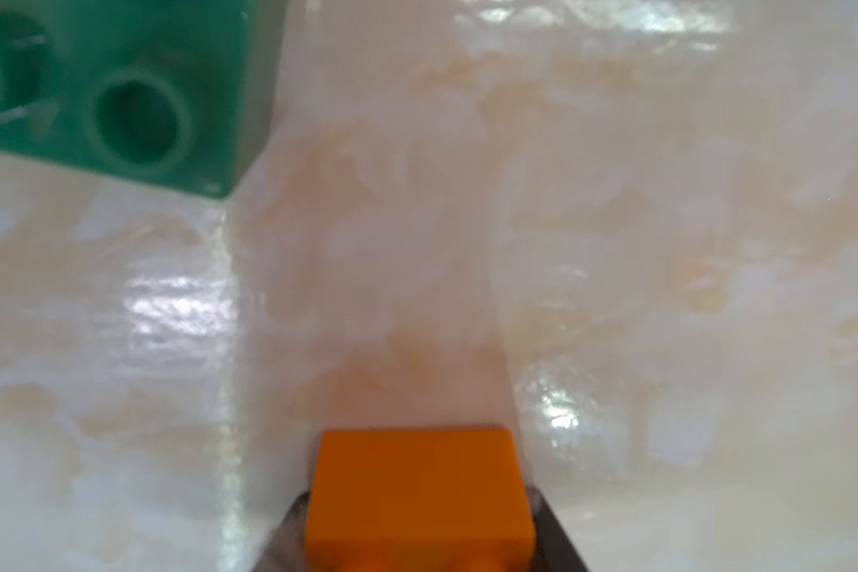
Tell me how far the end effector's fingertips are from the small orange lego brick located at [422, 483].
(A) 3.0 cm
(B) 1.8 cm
B
